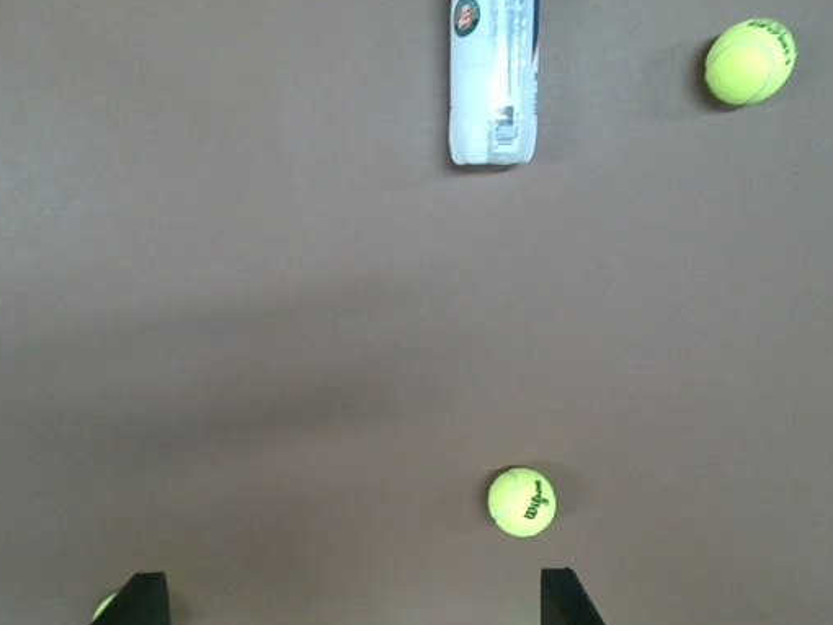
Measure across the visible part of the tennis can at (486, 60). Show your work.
Real size ≈ 7.4 cm
Opposite edges: (449, 60), (537, 61)
Size in the image = √((537 − 449)² + (61 − 60)²) = 88 px
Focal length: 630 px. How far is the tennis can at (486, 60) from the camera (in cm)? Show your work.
Depth = focal length × real size / size in the image = 630 × 7.4 / 88 = 53.0 cm
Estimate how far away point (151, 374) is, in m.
0.664
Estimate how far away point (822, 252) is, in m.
0.609
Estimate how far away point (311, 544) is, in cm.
71.2
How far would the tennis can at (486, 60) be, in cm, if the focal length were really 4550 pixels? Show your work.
Depth = focal length × real size / size in the image = 4550 × 7.4 / 88 = 382.6 cm
